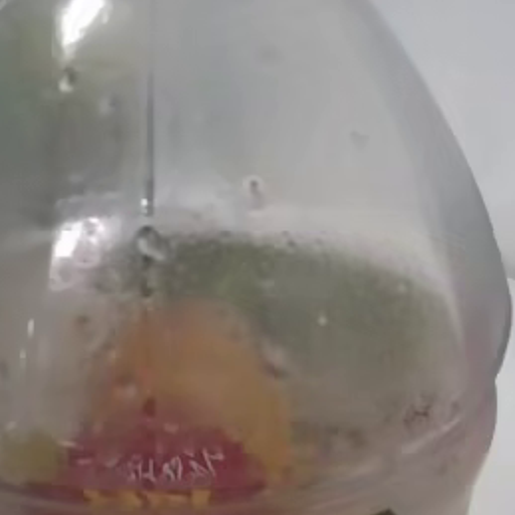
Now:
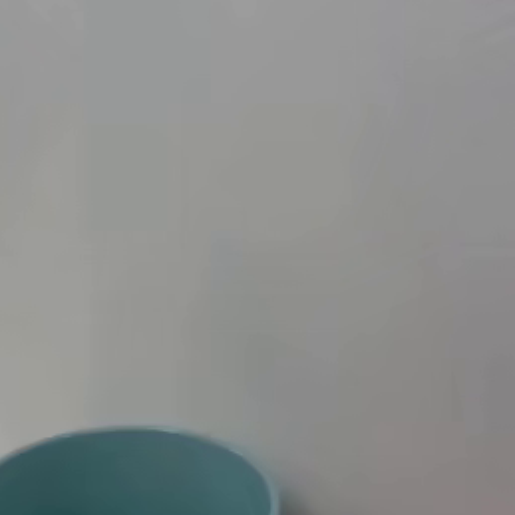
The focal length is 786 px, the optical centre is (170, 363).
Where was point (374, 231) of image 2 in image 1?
out of view
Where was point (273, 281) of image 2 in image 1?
out of view
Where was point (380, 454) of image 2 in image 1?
out of view
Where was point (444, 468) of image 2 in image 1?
out of view
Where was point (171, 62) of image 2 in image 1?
out of view
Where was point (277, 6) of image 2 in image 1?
out of view
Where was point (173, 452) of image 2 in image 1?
out of view
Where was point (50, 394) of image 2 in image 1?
out of view
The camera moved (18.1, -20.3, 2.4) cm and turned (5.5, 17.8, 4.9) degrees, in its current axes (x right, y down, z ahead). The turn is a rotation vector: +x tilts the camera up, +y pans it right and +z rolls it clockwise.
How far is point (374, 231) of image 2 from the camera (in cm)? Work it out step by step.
Match in image 1: out of view, so can't triangulate
Depth ≈ 35.5 cm
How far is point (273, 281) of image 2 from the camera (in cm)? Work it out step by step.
Match in image 1: out of view, so can't triangulate
Depth ≈ 41.6 cm
